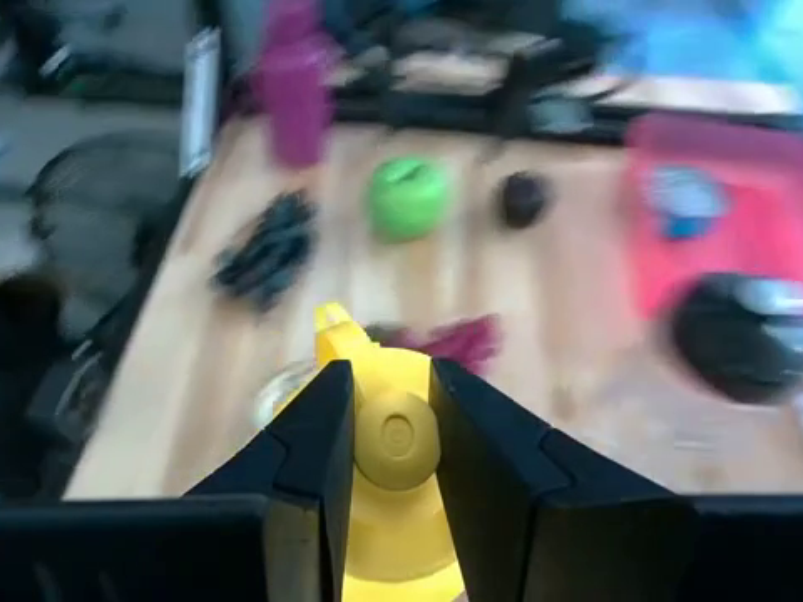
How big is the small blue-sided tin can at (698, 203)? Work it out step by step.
Actual span ≈ 7.9 cm
Edge pixels: (651, 203), (726, 203)
Span in the image = 726 - 651 = 75 px
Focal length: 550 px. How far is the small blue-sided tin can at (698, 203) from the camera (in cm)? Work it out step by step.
Depth = focal length · actual span / span in the image = 550 · 7.9 / 75 = 57.9 cm
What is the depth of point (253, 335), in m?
0.490
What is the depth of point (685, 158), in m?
0.635
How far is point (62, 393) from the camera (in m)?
0.390
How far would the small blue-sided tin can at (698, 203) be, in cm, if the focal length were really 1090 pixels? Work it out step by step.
Depth = focal length · actual span / span in the image = 1090 · 7.9 / 75 = 114.8 cm
